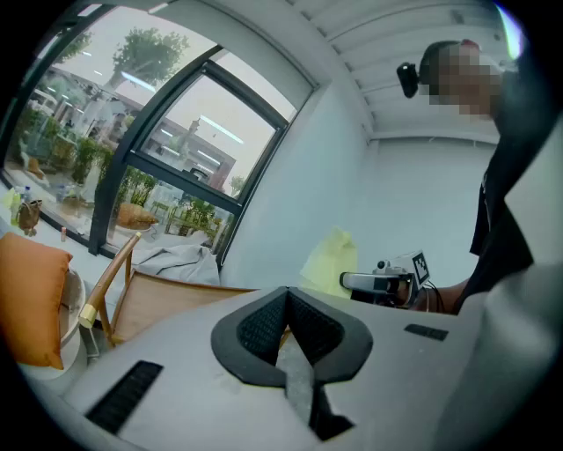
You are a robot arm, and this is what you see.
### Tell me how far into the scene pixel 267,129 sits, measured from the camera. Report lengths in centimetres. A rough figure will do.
97

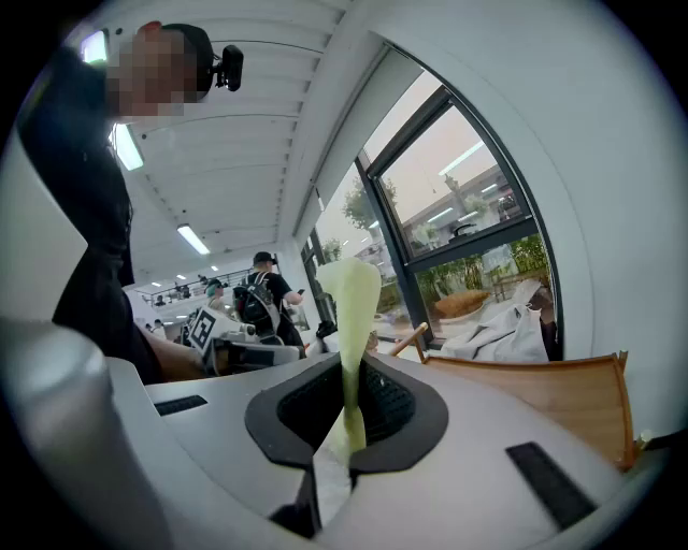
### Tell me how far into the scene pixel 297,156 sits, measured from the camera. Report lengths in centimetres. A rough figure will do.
167

